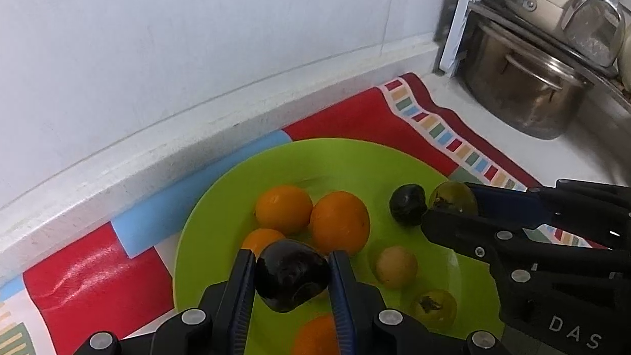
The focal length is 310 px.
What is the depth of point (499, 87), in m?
0.318
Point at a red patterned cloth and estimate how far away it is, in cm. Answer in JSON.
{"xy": [91, 276], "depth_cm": 17.3}
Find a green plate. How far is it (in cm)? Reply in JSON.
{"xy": [243, 190], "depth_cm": 21.9}
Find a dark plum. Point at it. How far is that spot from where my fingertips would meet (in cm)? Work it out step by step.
Where the fingertips would meet: at (290, 260), depth ≈ 13.1 cm
Dark plum: at (292, 275), depth ≈ 10.7 cm
Ahead = object depth - fingertip depth = 10.7 - 13.1 = -2.4 cm
Right of the fingertips ≈ 0.0 cm
Down from the fingertips ≈ -0.1 cm
Distance = √(ahead² + right² + down²) = √((-2.4)² + 0.0² + (-0.1)²) = 2.4 cm
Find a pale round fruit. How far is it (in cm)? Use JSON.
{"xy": [396, 267], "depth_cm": 17.5}
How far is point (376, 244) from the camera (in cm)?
20.7
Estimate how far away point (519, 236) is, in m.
0.098
